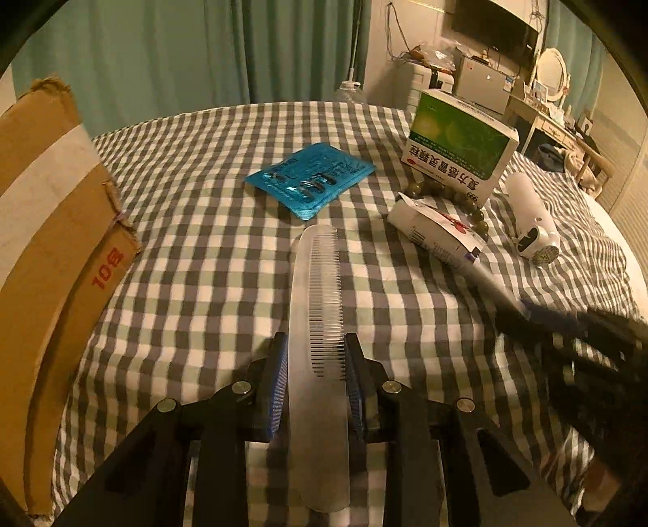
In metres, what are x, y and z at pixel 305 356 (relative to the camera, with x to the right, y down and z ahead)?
(-0.004, 0.039, 0.118)

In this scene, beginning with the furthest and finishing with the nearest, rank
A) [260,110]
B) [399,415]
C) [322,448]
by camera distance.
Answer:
[260,110]
[322,448]
[399,415]

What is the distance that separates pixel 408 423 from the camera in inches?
2.38

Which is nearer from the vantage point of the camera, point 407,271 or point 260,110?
point 407,271

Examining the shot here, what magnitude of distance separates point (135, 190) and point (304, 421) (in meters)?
0.25

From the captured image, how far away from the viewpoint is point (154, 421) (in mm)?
57

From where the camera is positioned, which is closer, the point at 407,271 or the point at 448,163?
the point at 407,271

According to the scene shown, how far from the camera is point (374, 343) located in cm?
12.5

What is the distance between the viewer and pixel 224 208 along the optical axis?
0.17 meters

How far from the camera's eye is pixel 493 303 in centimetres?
13.5

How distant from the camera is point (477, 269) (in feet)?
0.43

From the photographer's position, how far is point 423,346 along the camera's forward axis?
124 mm

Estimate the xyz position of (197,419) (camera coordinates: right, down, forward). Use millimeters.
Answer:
(-38, 46, 65)

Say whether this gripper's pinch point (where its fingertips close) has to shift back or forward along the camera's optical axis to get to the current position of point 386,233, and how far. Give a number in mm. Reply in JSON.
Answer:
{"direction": "forward", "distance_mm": 33}

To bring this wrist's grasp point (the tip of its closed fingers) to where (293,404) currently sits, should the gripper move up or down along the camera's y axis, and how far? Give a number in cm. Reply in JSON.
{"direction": "down", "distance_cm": 2.4}

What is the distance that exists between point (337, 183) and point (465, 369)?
0.16m

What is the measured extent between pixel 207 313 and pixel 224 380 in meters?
0.04

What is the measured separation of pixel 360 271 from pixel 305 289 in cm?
3.5

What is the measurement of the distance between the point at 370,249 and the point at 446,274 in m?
0.05

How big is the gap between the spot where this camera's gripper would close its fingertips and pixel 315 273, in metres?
0.04

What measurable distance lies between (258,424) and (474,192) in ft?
0.73

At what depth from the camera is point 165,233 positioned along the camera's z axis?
0.522 feet

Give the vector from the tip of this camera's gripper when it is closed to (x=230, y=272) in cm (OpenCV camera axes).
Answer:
(-5.0, -3.8, 1.4)

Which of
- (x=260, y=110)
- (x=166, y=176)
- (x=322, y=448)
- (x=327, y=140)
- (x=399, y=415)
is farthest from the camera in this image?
(x=260, y=110)

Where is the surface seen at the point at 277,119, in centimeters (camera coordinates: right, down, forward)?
(-4.2, -18.3, 24.5)

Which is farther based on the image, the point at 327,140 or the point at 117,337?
the point at 327,140

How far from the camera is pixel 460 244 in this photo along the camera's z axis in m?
0.13
